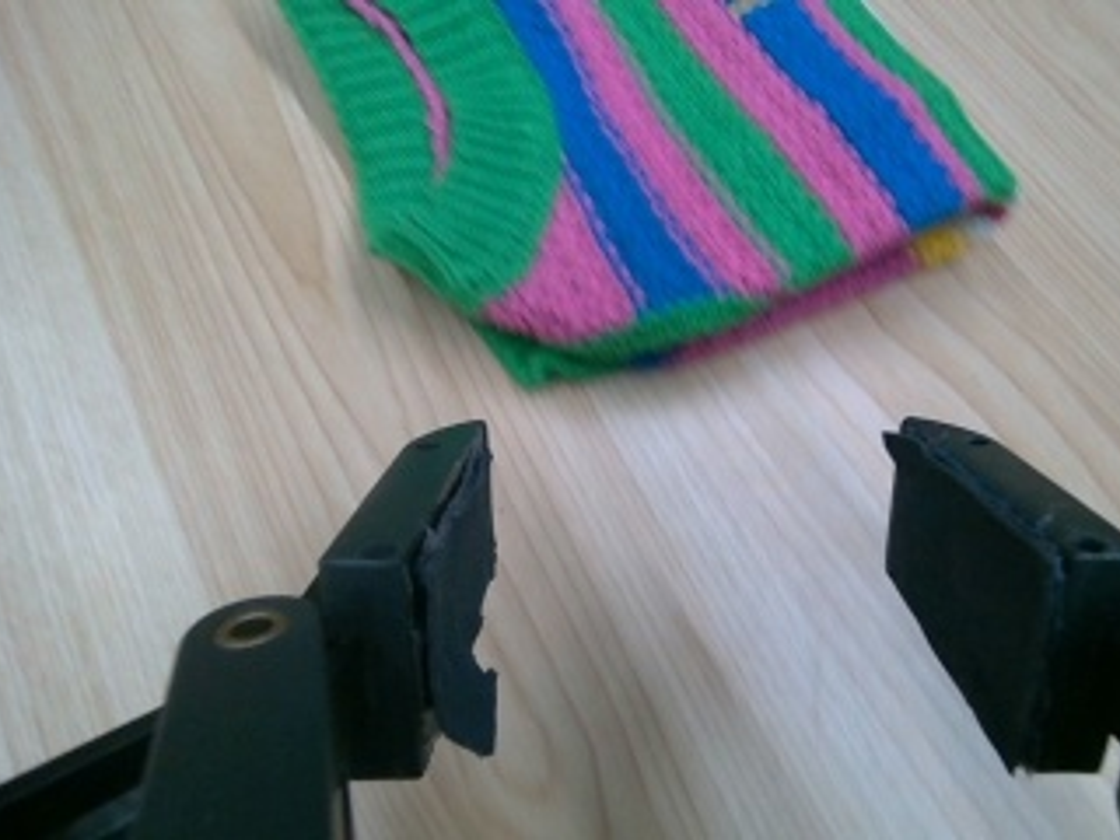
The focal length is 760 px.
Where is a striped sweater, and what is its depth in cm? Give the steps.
Pixel: (659, 169)
Opposite edges: (362, 192), (1013, 192)
Size in the image = 1013 - 362 = 651 px
True size ≈ 13.8 cm
Depth = focal length · true size / size in the image = 760 · 13.8 / 651 = 16.1 cm
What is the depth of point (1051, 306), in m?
0.186
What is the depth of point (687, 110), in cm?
16.8
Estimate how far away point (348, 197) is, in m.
0.165
